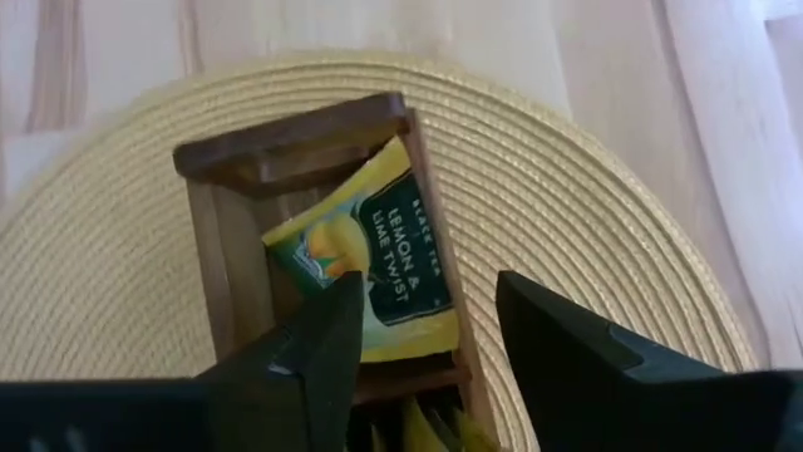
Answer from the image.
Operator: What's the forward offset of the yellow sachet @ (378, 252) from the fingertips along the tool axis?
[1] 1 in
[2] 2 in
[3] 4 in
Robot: [1]
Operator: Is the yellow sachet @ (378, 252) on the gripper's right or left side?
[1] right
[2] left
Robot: [2]
